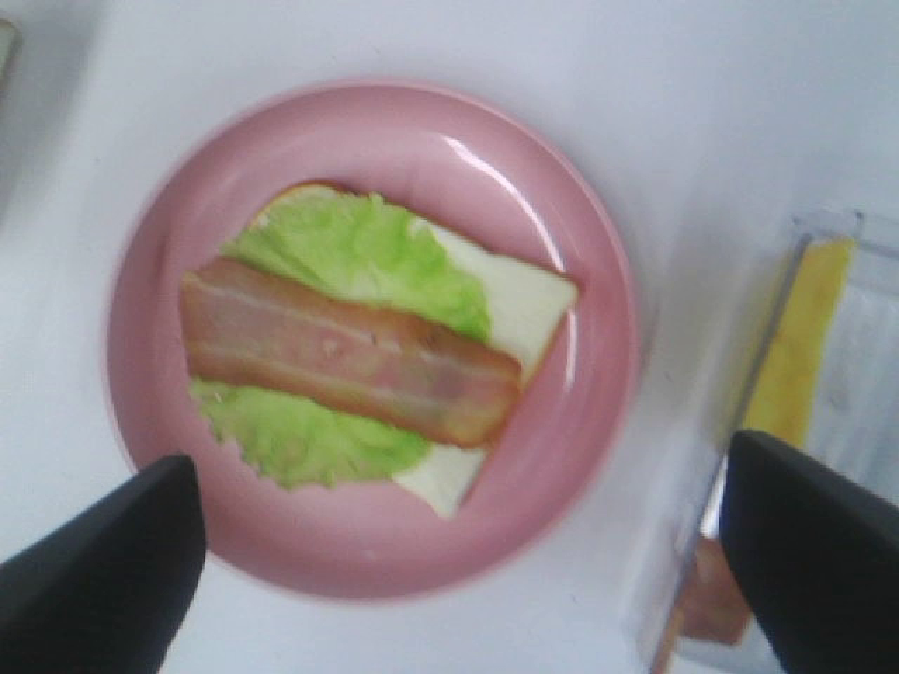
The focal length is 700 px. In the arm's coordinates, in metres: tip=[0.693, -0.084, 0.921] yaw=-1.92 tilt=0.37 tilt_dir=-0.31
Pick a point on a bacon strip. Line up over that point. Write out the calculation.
Bacon strip: at (351, 351)
Spot straight below the gripper: (446, 398)
Gap right in the image ≈ -0.036 m
Gap up in the image ≈ 0.018 m
Image right, in the arm's axes = (cos(yaw), sin(yaw)) = (cos(-1.92), sin(-1.92)) = (-0.342, -0.940)
Image up, in the arm's axes = (-sin(yaw), cos(yaw)) = (0.940, -0.342)
Move = gap right * image right + gap up * image up = -0.036 * (-0.342, -0.940) + 0.018 * (0.940, -0.342) = (0.029, 0.028) m
New position = tip + move = (0.693, -0.084) + (0.029, 0.028) = (0.722, -0.056) m
Length of the move = sqrt(0.029^2 + 0.028^2) = 0.040 m
Already lined up (within 0.02 m)? 0.040 >= 0.02, so no
